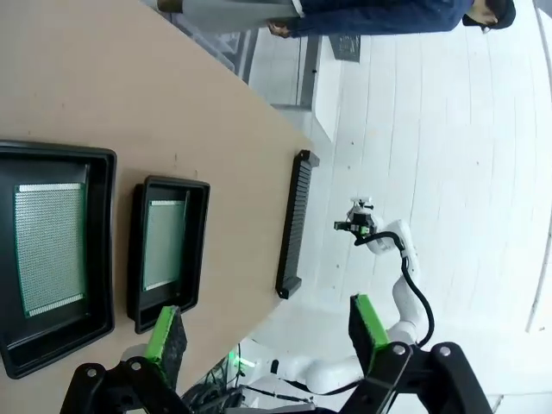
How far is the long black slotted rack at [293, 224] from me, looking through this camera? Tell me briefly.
Maybe 97.9 centimetres.
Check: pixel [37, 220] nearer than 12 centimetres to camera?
No
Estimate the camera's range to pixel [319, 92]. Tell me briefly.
That's 121.2 centimetres.
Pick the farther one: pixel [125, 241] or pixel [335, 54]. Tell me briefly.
Pixel [335, 54] is farther.
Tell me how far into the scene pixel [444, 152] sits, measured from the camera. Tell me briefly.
Its depth is about 181.9 centimetres.
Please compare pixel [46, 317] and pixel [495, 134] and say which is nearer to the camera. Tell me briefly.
Pixel [46, 317] is in front.
